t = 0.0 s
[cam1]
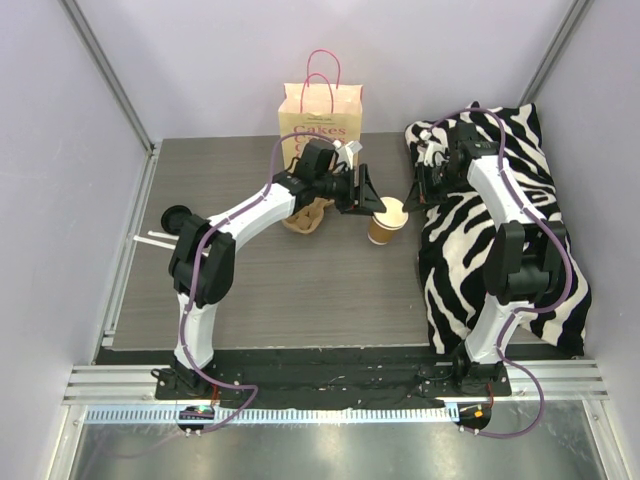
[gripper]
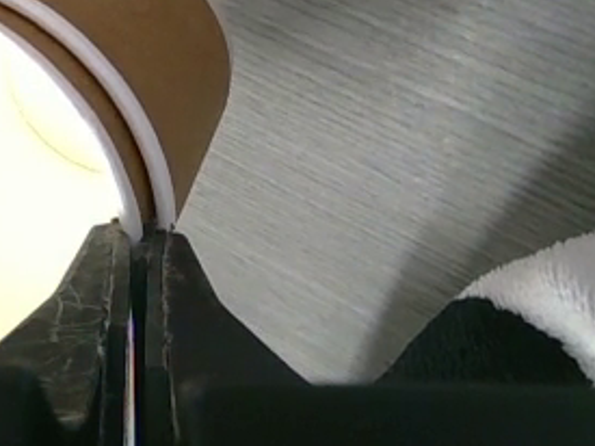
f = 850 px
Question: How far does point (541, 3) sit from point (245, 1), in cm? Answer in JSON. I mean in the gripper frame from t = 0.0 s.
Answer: {"answer_cm": 8.9}

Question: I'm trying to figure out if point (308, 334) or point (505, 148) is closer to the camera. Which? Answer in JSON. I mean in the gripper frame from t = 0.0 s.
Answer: {"answer": "point (505, 148)"}

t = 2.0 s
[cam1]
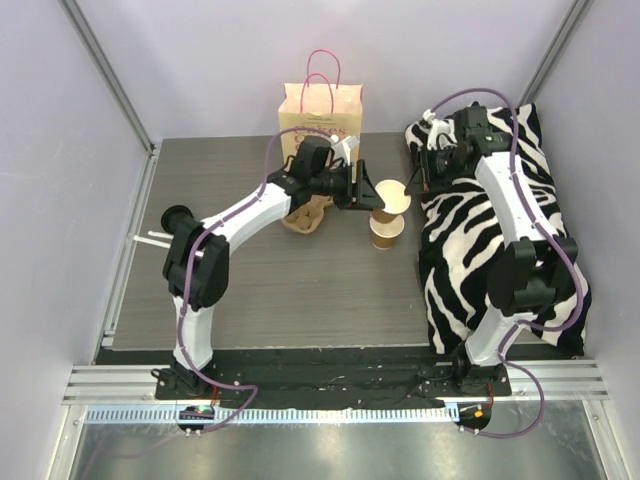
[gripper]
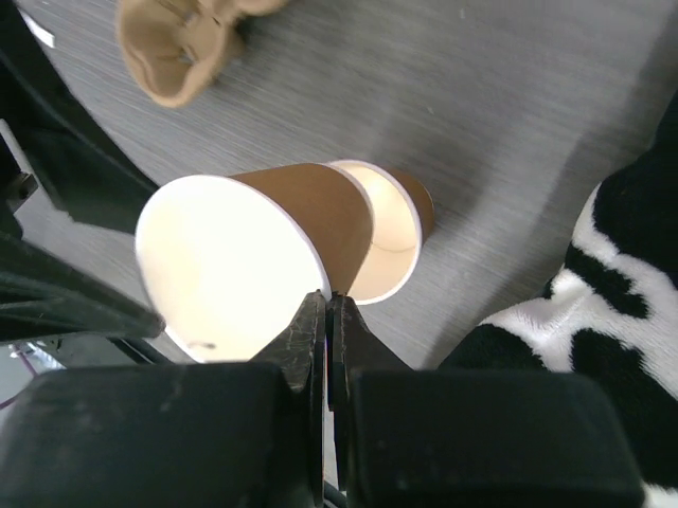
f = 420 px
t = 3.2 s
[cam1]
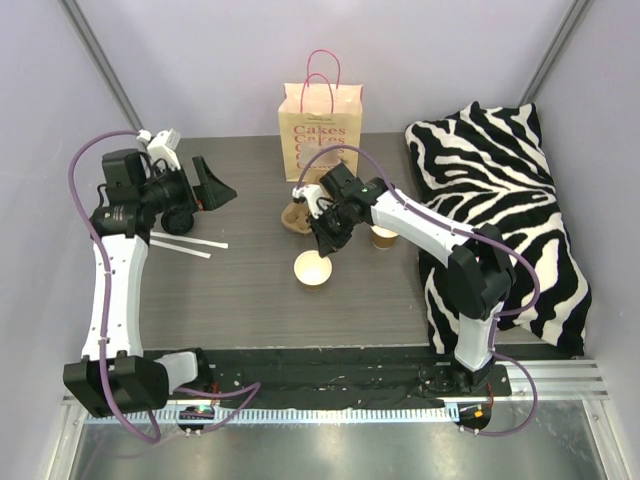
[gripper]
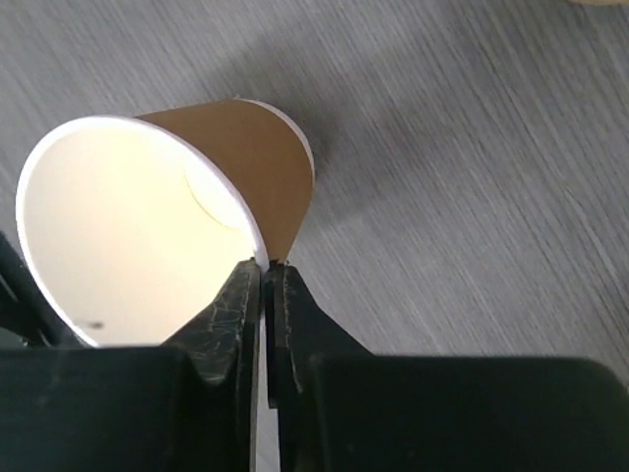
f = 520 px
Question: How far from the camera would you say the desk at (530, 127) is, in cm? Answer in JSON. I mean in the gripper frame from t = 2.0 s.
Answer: {"answer_cm": 27.6}

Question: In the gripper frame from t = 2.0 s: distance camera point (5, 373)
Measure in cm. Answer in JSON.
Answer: {"answer_cm": 67.5}

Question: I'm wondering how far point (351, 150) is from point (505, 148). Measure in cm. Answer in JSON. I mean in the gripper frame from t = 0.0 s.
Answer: {"answer_cm": 4.8}

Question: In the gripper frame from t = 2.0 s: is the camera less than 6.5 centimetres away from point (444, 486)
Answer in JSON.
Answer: {"answer": true}

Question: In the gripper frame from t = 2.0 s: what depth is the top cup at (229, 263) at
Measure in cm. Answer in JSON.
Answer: {"answer_cm": 17.9}

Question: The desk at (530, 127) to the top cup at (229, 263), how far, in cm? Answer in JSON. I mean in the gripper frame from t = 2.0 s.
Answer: {"answer_cm": 21.9}

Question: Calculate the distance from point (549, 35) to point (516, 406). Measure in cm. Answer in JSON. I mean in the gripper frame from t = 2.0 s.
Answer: {"answer_cm": 29.7}

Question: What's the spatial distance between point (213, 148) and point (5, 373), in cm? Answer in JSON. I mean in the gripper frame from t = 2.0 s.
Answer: {"answer_cm": 59.5}

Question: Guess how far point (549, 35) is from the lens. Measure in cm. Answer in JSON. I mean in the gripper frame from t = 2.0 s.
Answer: {"answer_cm": 26.0}

